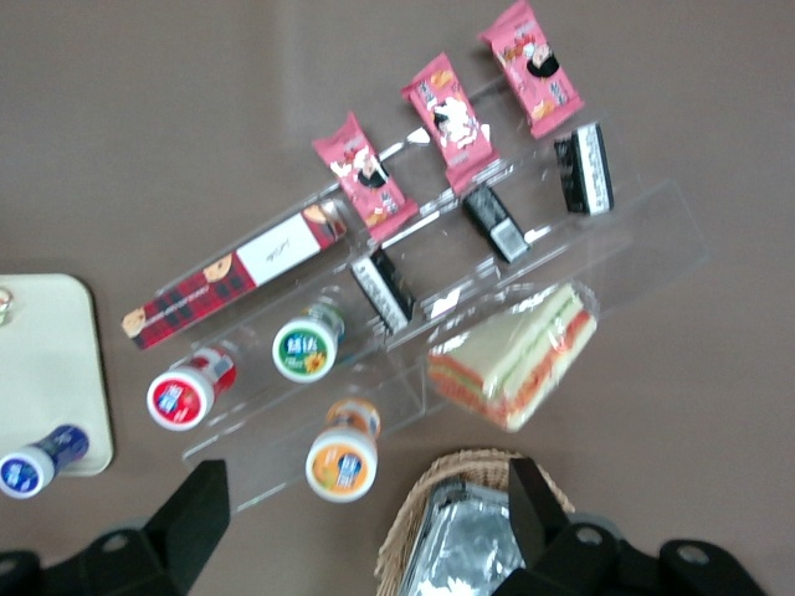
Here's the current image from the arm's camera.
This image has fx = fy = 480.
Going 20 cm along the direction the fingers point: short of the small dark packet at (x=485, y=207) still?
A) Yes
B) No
A

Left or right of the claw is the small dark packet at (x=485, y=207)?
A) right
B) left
A

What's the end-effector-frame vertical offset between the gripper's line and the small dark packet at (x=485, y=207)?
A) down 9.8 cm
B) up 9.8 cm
B

